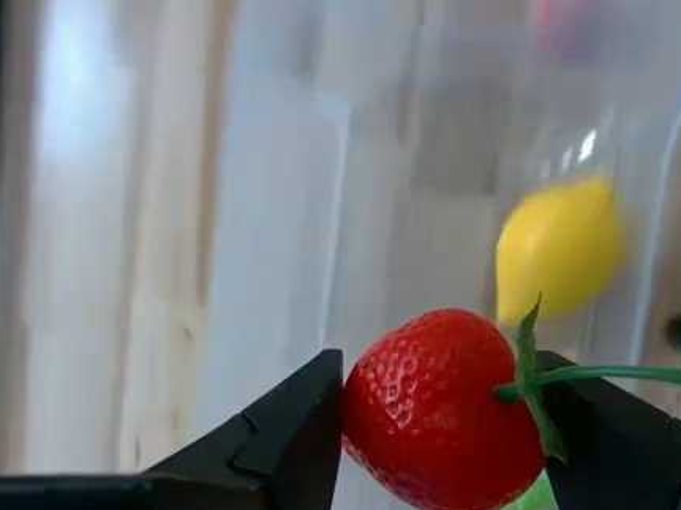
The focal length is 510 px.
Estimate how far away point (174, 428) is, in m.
0.269
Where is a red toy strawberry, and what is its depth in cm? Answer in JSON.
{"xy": [449, 441], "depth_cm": 8.6}
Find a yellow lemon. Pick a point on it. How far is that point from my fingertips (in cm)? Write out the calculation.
Where the fingertips would meet: pixel (449, 379), depth ≈ 11.0 cm
Yellow lemon: pixel (561, 245), depth ≈ 17.8 cm
Forward = object depth - fingertip depth = 17.8 - 11.0 = 6.8 cm
Right of the fingertips ≈ 4.5 cm
Down from the fingertips ≈ -3.5 cm
Straight-line distance = √(forward² + right² + down²) = √(6.8² + 4.5² + (-3.5)²) = 8.9 cm
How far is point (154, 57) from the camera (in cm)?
26.3
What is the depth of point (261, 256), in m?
0.253
